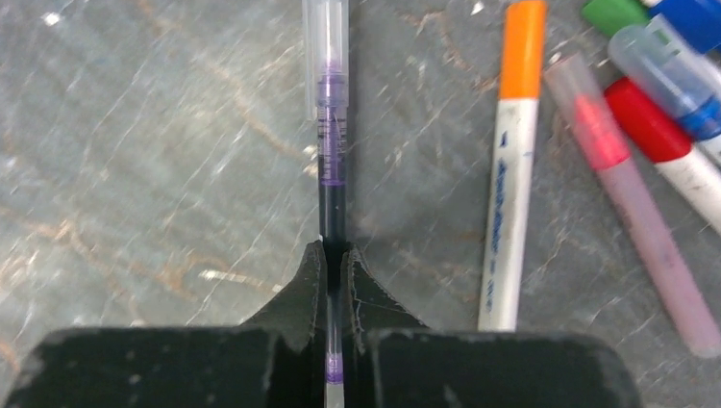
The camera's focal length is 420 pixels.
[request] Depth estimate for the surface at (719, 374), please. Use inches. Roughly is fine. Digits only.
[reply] 6
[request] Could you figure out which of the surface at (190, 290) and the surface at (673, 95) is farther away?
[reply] surface at (190, 290)
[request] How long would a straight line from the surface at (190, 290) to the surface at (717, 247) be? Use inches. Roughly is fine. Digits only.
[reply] 8
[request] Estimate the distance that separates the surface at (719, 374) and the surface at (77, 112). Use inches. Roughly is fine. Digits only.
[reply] 10
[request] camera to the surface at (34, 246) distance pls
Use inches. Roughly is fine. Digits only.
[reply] 6
